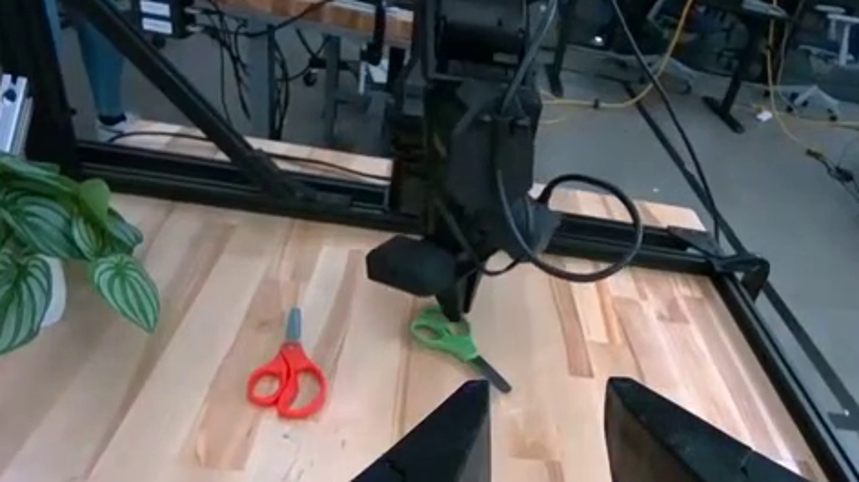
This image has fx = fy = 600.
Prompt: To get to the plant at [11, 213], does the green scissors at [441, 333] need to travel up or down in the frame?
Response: up

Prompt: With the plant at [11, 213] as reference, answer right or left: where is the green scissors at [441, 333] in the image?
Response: right

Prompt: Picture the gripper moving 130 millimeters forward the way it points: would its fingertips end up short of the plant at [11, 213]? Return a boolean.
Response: true

